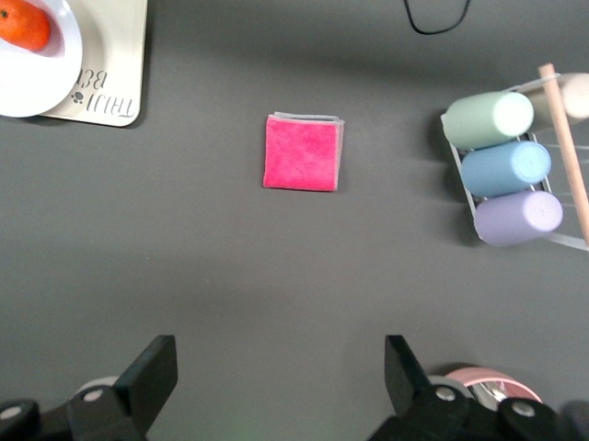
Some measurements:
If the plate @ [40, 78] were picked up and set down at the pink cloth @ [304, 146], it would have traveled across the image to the right.
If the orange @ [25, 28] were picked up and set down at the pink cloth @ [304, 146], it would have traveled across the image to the right.
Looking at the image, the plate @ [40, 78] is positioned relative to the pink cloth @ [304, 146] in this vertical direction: up.
